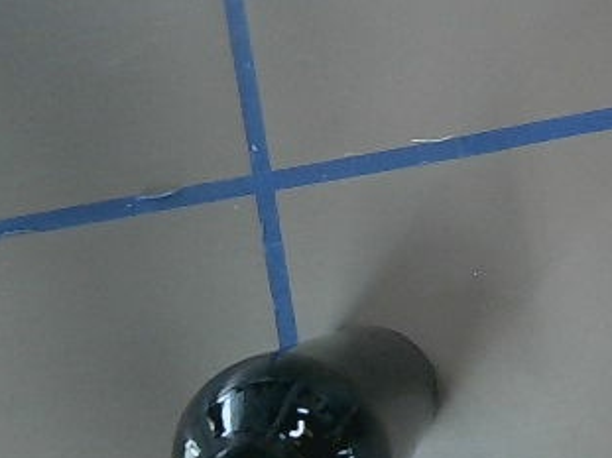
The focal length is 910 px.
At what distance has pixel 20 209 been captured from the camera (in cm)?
49.1

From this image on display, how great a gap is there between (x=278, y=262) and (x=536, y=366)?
0.445ft

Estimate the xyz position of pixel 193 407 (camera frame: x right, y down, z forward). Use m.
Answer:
(-0.037, 0.059, 0.303)

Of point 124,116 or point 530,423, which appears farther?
point 124,116

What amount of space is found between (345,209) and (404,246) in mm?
34

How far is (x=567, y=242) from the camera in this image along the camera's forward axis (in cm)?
41.5

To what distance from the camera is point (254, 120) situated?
0.458m

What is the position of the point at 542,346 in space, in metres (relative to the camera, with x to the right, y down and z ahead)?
(0.111, 0.056, 0.417)

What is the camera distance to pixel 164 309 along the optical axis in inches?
18.48

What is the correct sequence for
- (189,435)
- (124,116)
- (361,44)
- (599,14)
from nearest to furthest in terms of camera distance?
(189,435)
(599,14)
(361,44)
(124,116)

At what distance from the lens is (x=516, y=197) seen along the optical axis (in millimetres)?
422

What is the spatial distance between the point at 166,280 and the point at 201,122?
0.080m

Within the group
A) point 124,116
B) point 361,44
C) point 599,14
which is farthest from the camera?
point 124,116

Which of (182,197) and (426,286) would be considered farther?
(182,197)

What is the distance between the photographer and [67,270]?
48.4 cm

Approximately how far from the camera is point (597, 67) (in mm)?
413

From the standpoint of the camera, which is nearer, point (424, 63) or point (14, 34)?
point (424, 63)

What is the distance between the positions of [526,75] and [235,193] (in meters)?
0.153

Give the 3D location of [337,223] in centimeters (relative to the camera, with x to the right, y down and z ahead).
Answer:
(1.5, -0.3, 44.6)

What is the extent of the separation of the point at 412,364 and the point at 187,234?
0.441 ft

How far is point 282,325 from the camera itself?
1.485 ft

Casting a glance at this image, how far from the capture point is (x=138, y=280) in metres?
0.473

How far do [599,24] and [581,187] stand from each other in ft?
0.248
